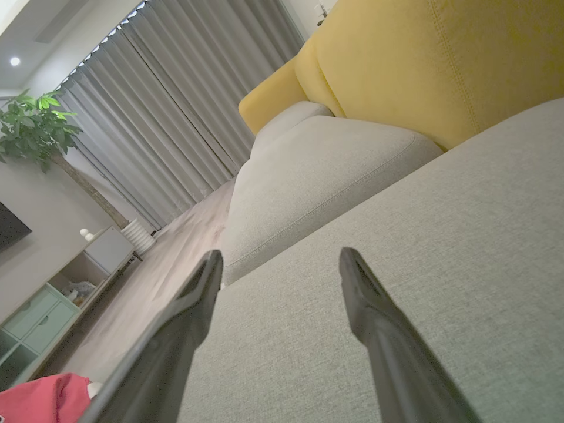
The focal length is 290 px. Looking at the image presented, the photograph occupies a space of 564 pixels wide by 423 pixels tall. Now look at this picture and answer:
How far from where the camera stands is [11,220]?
2.278 meters

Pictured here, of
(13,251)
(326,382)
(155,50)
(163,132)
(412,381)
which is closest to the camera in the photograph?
(412,381)

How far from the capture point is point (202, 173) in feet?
12.233

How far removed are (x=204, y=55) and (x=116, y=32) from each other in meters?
0.942

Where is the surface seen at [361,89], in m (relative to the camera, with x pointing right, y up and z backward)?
(0.256, 0.391, -0.966)

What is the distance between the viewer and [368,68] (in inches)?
31.43

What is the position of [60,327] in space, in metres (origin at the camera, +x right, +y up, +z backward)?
(-1.543, -0.806, -1.896)

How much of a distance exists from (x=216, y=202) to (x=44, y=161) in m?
1.771

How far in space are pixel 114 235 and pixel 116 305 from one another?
81.6cm

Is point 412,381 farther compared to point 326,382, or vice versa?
point 326,382

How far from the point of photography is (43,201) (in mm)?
2730

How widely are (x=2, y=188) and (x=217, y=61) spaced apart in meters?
2.411

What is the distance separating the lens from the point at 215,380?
0.272 metres

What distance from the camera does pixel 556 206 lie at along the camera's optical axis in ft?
0.724

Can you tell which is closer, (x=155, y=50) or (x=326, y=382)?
(x=326, y=382)

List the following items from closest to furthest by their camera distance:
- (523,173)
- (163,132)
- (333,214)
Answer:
1. (523,173)
2. (333,214)
3. (163,132)

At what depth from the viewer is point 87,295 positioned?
7.761 feet

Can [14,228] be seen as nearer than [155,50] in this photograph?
Yes

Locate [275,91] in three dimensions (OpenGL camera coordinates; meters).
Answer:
(-0.059, 1.044, -2.621)

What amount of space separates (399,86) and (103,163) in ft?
12.770

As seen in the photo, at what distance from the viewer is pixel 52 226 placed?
104.95 inches

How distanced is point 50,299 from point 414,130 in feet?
8.090

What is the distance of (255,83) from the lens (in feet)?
11.107
